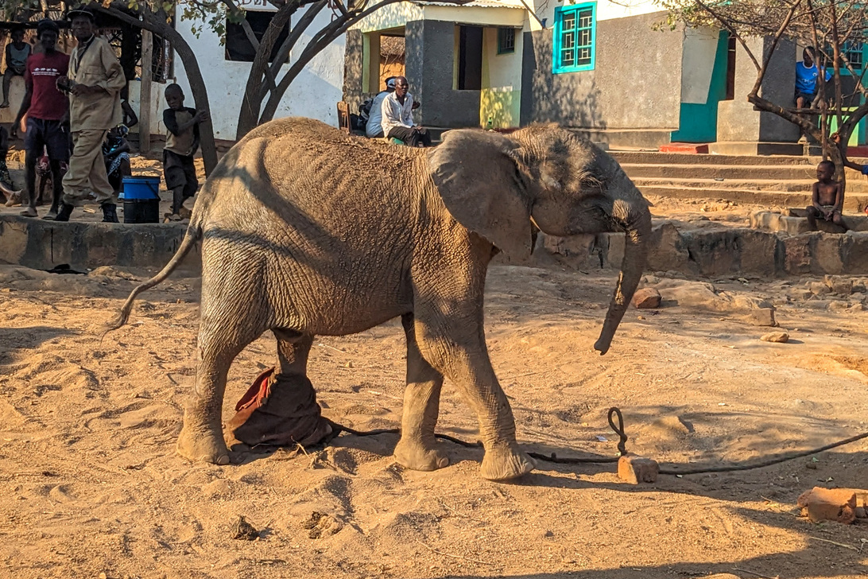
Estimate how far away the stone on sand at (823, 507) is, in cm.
462.1
